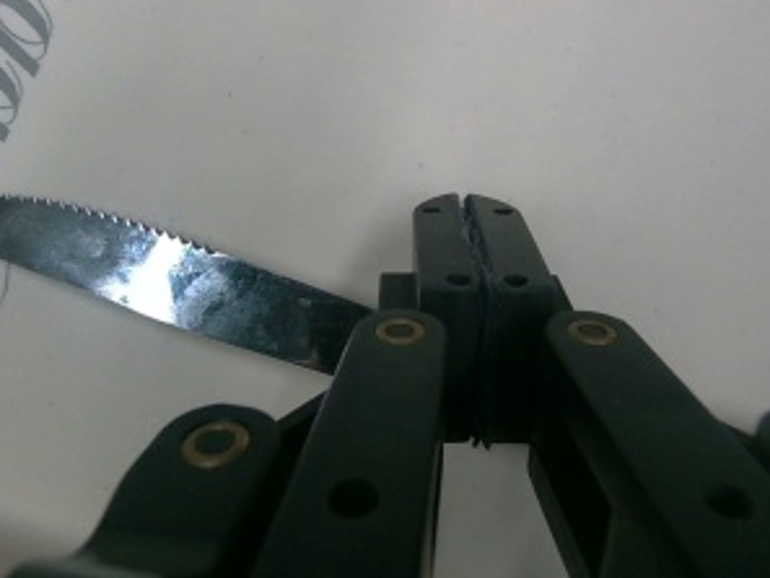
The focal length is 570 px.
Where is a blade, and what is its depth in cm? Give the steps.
Location: (180, 283)
Edges: (119, 304), (147, 226)
Span in pixels = √((147 − 119)² + (304 − 226)²) = 83 px
Real span ≈ 1.5 cm
Depth = focal length × real span ÷ span in pixels = 570 × 1.5 ÷ 83 = 10.3 cm
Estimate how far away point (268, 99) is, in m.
0.109
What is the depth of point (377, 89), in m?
0.111
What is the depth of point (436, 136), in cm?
11.2
